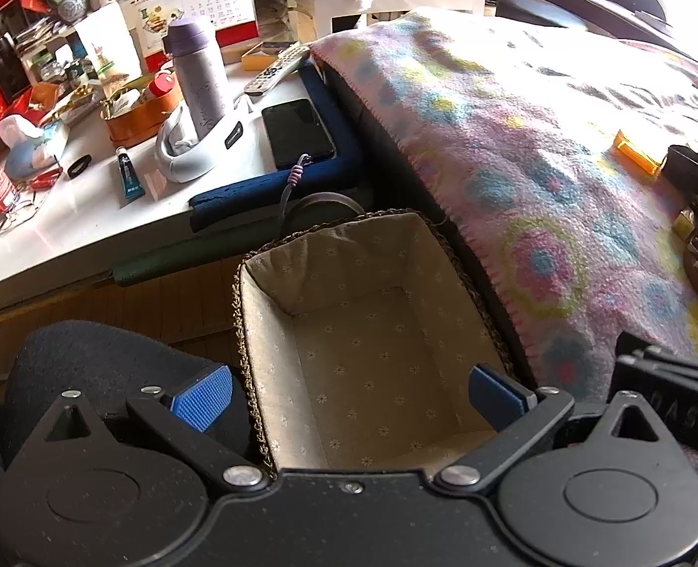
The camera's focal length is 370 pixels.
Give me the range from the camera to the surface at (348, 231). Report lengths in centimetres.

33.5 cm.

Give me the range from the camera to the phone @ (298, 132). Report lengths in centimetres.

45.0 cm.

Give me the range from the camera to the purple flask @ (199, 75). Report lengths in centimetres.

37.1 cm.

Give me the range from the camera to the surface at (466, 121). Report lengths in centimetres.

32.3 cm.

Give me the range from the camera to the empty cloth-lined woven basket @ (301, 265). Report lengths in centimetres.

33.9 cm.

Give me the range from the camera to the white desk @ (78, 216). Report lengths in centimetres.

41.1 cm.

